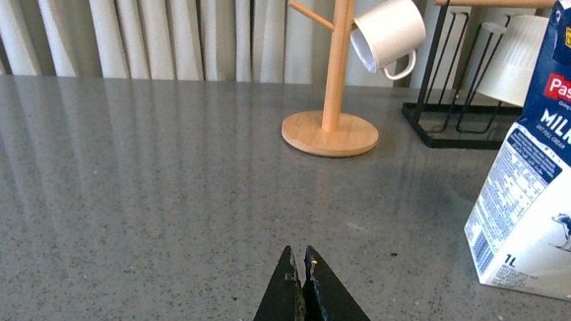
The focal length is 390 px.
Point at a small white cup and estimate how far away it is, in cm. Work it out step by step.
Position in the image: (389, 31)
Edges: (359, 57), (423, 23)
Span in pixels = √((423 − 359)² + (57 − 23)²) = 72 px
Actual span ≈ 8.4 cm
Distance = focal length × actual span / span in pixels = 390 × 8.4 / 72 = 45.5 cm
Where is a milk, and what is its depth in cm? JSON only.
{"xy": [531, 194], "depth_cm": 26.4}
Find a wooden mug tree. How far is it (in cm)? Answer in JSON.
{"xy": [334, 56], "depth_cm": 46.8}
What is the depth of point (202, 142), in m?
0.507
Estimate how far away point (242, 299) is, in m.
0.283
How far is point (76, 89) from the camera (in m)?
0.664
